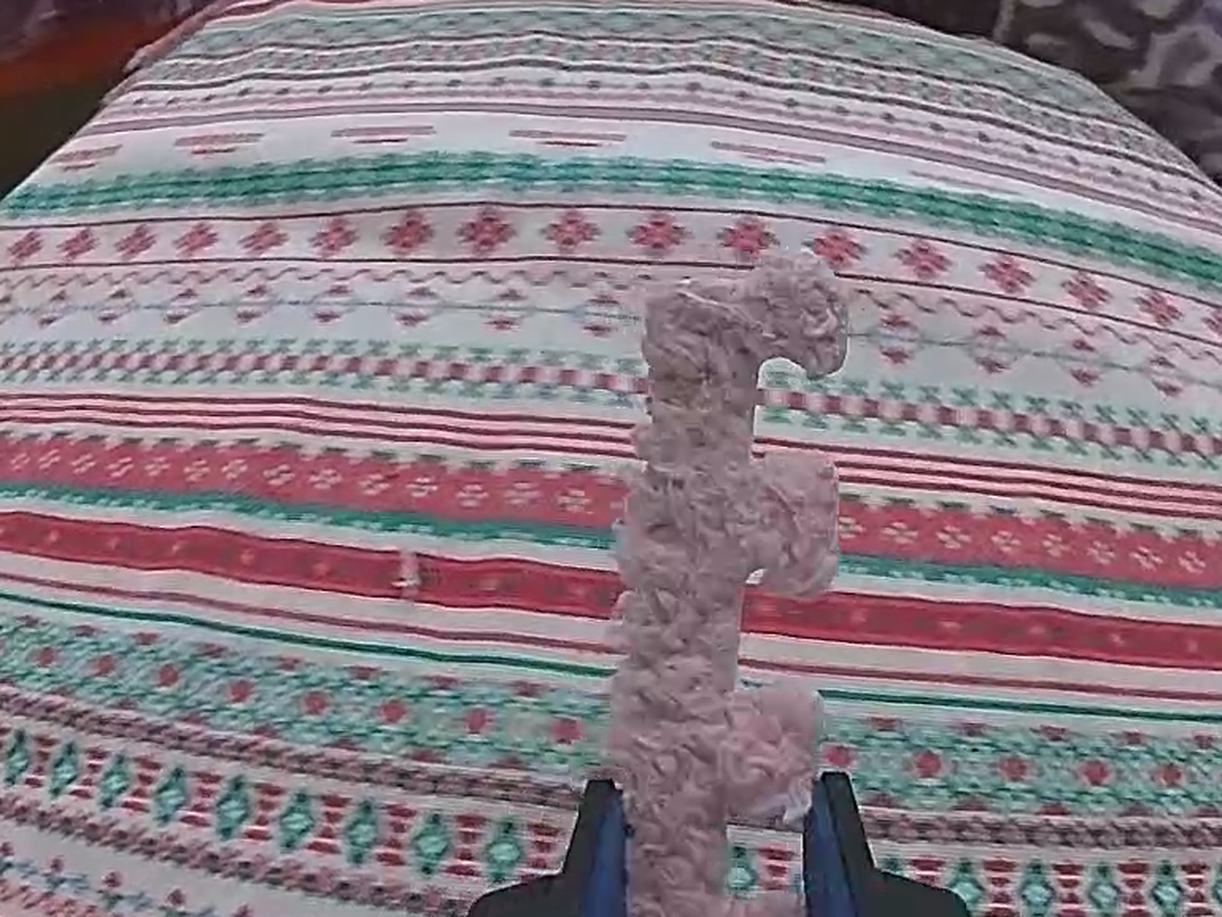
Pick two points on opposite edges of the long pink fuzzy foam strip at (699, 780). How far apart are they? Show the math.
Physical size ≈ 2.5 cm
Edges: (604, 773), (808, 789)
Size in the image = √((808 - 604)² + (789 - 773)²) = 205 px
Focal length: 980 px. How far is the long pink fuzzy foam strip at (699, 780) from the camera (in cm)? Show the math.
Depth = focal length · physical size / size in the image = 980 · 2.5 / 205 = 12.0 cm
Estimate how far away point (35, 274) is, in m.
0.297
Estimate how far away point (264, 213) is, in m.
0.310
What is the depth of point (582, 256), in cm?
29.9
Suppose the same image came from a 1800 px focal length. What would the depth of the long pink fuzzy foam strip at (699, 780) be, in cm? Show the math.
Depth = focal length · physical size / size in the image = 1800 · 2.5 / 205 = 22.0 cm
